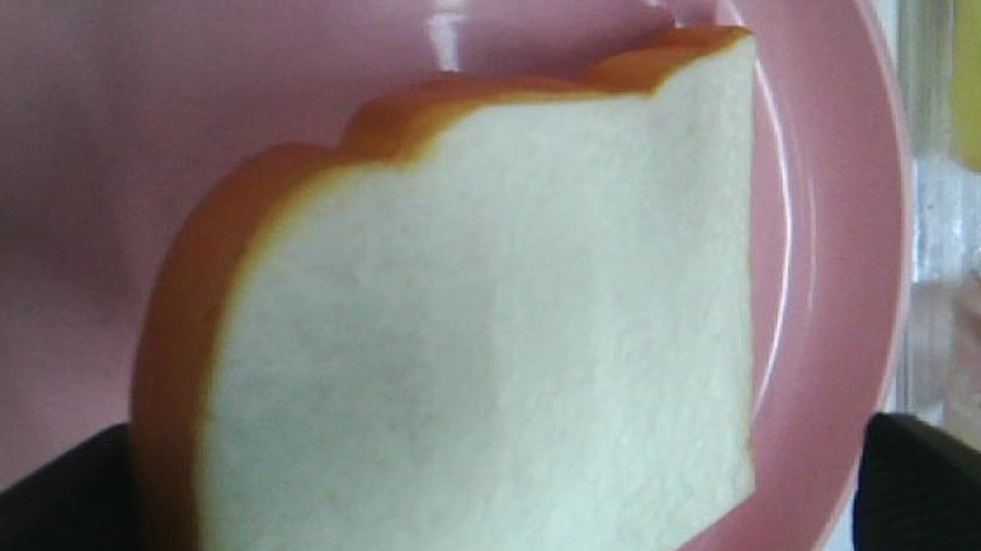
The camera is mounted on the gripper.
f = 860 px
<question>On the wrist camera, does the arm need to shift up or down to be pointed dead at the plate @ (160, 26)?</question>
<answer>Up</answer>
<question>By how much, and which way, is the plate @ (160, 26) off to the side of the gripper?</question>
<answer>56 millimetres left</answer>
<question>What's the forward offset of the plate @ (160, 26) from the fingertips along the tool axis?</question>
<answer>42 millimetres</answer>
